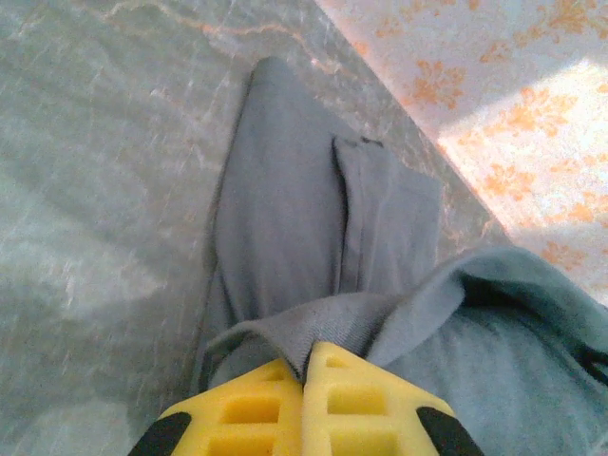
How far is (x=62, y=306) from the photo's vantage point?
0.185m

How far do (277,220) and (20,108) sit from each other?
6.12 inches

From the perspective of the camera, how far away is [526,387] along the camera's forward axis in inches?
5.54

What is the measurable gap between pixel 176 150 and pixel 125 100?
0.040 metres

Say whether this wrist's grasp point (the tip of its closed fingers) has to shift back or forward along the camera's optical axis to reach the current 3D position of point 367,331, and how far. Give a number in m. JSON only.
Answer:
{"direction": "forward", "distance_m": 0.026}

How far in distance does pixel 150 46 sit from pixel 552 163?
37.6 cm

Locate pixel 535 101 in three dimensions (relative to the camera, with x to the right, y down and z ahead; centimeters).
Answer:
(21.0, -11.4, 32.9)

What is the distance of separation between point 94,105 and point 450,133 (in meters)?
0.332

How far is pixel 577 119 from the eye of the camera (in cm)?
32.7

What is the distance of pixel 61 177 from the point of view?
0.193 m

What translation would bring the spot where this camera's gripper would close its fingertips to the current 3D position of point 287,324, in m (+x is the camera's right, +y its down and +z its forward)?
(-0.004, -0.010, 0.005)

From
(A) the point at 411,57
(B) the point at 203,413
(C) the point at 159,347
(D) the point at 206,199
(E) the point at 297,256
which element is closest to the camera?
(B) the point at 203,413

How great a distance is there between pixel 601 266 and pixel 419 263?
0.279 metres

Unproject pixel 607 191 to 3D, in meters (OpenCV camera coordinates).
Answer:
(0.307, -0.037, 0.369)

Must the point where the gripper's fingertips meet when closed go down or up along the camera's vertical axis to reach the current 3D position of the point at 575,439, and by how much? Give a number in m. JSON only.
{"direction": "down", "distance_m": 0.040}

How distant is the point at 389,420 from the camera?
0.061 metres

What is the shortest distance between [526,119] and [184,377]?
1.183ft

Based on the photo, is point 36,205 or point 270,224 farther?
point 270,224

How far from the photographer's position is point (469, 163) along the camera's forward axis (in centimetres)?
41.2

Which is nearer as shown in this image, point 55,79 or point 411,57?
point 55,79

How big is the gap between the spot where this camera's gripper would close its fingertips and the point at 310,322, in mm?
11

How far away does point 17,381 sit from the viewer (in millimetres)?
171

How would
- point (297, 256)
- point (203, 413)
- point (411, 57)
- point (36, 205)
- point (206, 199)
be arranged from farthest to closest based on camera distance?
point (411, 57), point (297, 256), point (206, 199), point (36, 205), point (203, 413)

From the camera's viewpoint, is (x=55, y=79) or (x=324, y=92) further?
(x=324, y=92)

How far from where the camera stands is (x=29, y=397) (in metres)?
0.172

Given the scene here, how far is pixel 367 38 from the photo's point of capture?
347 millimetres

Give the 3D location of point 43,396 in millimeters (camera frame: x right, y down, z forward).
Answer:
(-121, 79, 175)
